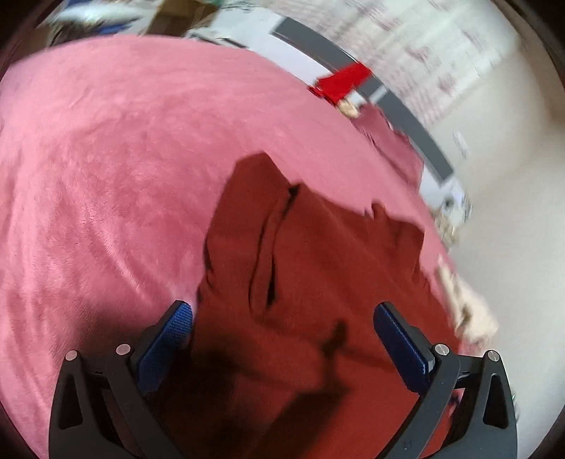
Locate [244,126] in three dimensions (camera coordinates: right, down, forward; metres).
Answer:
(-0.059, -0.169, 0.301)

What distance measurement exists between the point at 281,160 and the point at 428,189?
6.123 ft

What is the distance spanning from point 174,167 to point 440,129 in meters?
1.943

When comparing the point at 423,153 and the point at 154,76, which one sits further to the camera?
the point at 423,153

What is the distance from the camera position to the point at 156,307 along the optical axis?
104 mm

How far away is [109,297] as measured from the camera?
0.291 feet

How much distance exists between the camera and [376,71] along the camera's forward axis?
113.0cm

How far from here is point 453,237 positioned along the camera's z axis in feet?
5.327

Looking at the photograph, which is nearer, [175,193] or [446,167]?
[175,193]

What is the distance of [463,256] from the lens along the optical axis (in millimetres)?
1456

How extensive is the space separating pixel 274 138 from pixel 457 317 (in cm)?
57.2

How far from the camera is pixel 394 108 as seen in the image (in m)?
1.276

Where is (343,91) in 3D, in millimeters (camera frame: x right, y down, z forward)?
(417, -993, 1207)

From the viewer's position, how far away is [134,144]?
0.157 metres

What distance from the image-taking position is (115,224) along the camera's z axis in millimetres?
114

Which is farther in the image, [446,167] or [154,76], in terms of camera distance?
[446,167]

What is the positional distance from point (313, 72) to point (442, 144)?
47.34 inches
